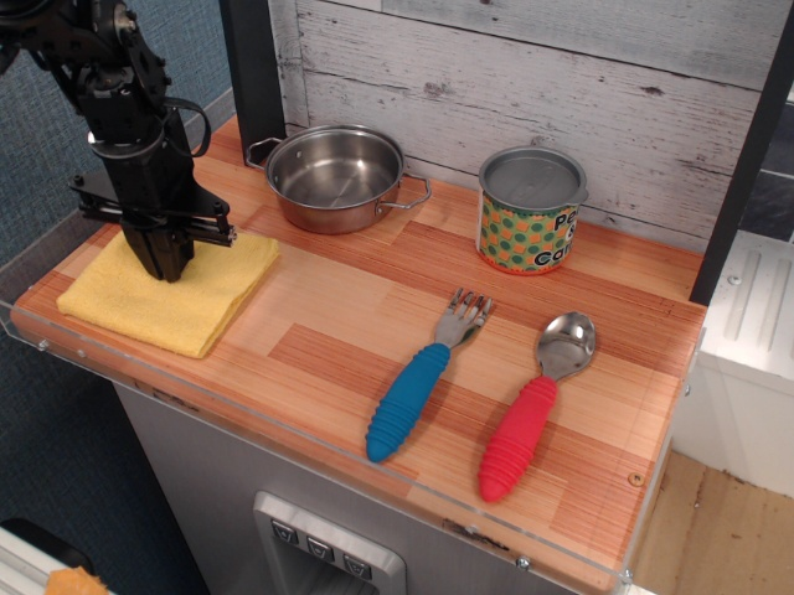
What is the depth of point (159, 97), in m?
0.41
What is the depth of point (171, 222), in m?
0.46
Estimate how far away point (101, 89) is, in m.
0.39
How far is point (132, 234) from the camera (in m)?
0.47
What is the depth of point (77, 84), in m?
0.40
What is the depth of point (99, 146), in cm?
41.2
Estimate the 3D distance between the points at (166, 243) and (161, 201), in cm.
3.0
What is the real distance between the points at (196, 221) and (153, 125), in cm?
6.6
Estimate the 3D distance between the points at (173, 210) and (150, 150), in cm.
4.3
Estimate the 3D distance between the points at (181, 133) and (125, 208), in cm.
5.9
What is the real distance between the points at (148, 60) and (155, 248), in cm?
13.7
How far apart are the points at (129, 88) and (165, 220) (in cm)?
9.3
